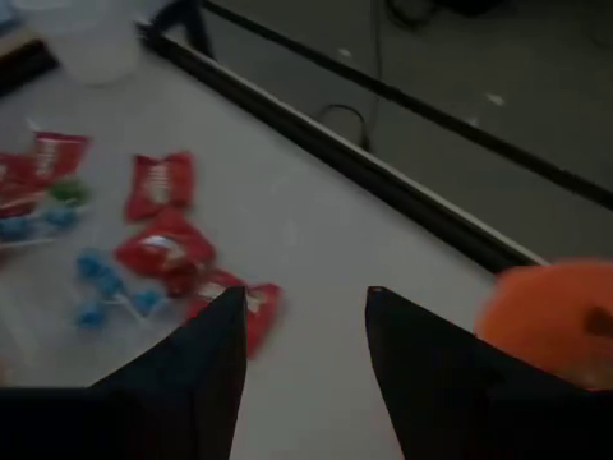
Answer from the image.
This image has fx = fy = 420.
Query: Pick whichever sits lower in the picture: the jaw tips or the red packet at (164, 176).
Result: the jaw tips
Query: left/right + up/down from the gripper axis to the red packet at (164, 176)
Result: 12.6 centimetres left and 4.5 centimetres down
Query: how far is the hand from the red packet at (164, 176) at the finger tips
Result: 36.4 centimetres
